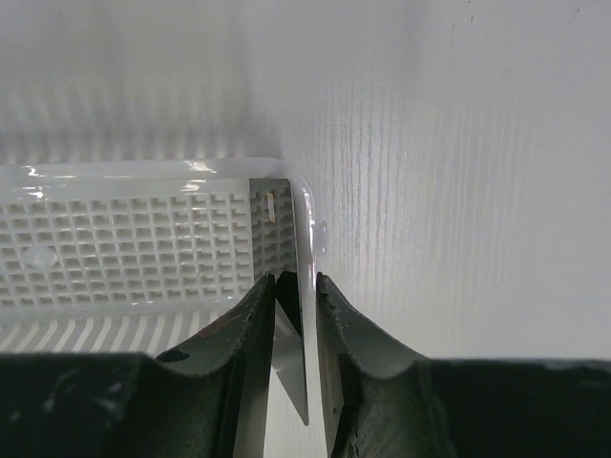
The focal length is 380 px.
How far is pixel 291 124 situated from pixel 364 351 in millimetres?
128

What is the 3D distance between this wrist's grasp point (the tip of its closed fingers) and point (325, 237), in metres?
0.057

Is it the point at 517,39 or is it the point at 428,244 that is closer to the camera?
the point at 517,39

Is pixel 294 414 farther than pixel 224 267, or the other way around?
pixel 294 414

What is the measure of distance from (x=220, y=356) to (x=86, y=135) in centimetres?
14.6

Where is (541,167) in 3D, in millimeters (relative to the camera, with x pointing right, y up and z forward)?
(128, 35, 200)

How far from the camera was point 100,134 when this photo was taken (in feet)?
0.560

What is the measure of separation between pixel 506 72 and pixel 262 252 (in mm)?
151

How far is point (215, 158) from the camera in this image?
0.180m

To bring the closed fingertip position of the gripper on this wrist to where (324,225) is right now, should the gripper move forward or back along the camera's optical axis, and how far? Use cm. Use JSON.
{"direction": "forward", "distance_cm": 5.0}

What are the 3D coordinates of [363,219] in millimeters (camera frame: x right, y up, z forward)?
(31, 7, 200)

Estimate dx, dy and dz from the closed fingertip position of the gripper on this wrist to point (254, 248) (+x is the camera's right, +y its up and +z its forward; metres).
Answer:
(-0.023, 0.012, 0.048)

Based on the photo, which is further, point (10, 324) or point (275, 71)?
point (10, 324)

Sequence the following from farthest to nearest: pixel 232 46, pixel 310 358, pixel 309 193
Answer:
pixel 310 358 > pixel 309 193 > pixel 232 46

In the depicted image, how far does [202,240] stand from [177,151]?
47 mm

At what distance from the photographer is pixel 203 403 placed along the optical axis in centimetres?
4.7

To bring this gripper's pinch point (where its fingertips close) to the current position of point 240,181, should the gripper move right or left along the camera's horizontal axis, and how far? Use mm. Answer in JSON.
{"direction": "left", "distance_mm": 28}

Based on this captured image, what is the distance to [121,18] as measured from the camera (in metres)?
0.155

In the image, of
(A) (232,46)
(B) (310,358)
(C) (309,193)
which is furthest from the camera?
(B) (310,358)

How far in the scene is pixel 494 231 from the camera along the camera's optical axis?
0.212 metres

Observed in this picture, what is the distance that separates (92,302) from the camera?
7.95 inches

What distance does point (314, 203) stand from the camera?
0.194 metres

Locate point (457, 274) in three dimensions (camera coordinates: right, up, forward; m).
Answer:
(0.090, -0.025, 0.220)

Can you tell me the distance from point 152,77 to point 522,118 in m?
0.181

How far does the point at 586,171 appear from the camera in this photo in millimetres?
204

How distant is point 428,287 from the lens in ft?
0.726

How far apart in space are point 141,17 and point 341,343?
0.157m
